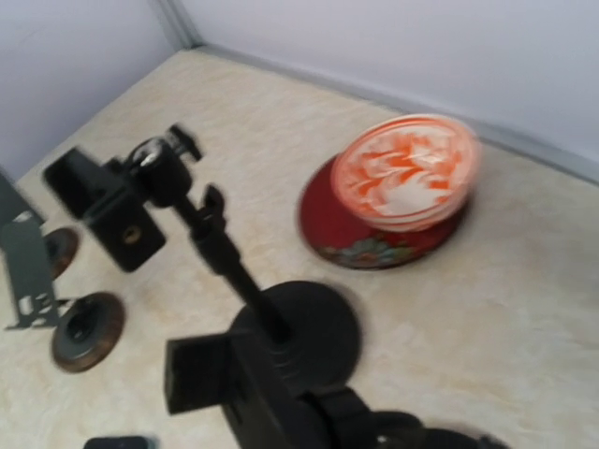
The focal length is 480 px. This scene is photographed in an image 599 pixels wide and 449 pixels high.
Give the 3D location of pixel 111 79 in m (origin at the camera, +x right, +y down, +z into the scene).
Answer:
(-0.350, -0.279, 0.858)

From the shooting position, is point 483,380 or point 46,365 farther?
point 46,365

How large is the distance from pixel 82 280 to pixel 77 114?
17.79 inches

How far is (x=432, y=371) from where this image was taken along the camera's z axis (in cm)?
32.0

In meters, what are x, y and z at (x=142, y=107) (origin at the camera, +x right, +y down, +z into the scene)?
(-0.254, -0.196, 0.764)

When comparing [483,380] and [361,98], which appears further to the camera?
[361,98]

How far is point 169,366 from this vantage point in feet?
0.398

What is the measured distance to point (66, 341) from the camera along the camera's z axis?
44.9 centimetres

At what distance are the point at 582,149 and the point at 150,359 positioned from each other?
442mm

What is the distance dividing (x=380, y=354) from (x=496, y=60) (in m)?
0.284

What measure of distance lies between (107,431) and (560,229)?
415 mm

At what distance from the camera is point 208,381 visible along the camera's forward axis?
5.01 inches

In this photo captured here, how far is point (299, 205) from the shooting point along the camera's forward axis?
1.462 feet

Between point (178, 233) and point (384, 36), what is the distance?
31.4cm

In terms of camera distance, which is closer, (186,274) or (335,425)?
(335,425)

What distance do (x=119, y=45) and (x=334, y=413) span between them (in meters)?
0.892

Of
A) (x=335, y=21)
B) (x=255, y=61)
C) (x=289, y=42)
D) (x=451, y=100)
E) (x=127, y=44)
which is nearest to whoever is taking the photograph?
(x=451, y=100)

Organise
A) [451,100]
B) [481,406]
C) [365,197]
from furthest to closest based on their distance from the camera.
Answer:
[451,100], [365,197], [481,406]

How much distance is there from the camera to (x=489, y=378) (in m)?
0.302

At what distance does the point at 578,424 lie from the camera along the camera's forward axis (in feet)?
0.856

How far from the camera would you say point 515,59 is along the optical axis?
0.391m

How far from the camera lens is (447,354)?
325 mm

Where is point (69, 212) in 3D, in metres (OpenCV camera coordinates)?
(-0.117, -0.006, 0.235)
